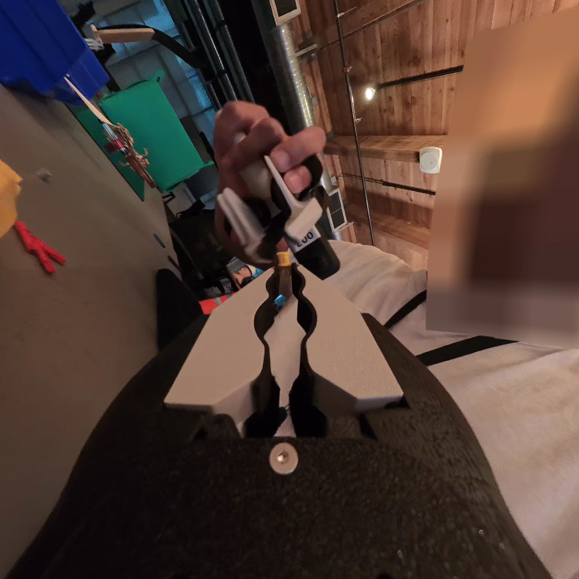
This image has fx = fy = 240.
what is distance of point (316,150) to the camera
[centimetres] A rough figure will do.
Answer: Around 20 centimetres
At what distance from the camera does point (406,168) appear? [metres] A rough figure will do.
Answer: Around 3.28 metres
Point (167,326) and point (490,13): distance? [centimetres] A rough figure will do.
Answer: Around 312 centimetres
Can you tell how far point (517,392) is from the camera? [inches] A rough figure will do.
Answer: Around 9 inches
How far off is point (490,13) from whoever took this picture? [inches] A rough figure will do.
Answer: Around 72 inches
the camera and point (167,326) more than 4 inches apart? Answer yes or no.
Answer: Yes
